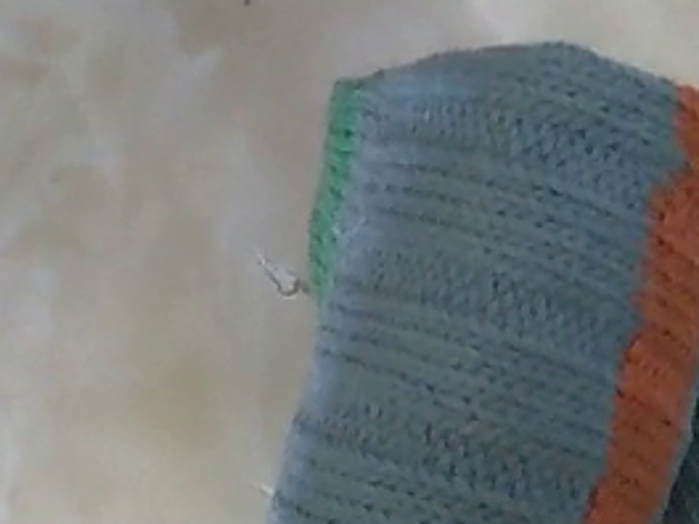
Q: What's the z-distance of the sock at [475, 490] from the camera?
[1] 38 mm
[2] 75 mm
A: [2] 75 mm
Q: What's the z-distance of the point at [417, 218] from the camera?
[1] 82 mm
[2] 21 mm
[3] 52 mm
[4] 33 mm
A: [1] 82 mm
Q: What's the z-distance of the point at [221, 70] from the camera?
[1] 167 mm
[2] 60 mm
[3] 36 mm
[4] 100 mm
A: [1] 167 mm
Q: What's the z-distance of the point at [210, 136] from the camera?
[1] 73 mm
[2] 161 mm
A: [2] 161 mm
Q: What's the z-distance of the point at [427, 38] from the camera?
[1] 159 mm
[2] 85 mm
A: [1] 159 mm
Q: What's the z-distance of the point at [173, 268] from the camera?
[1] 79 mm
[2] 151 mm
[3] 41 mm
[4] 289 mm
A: [2] 151 mm
